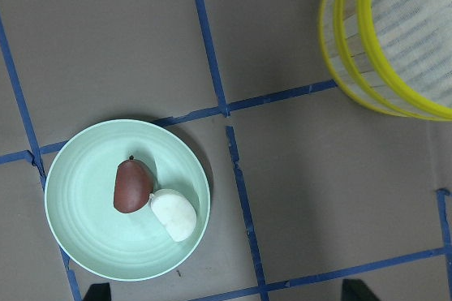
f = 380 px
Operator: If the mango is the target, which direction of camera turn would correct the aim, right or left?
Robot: Left
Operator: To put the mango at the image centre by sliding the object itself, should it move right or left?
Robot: Right
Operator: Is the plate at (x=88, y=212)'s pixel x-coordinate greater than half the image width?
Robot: No
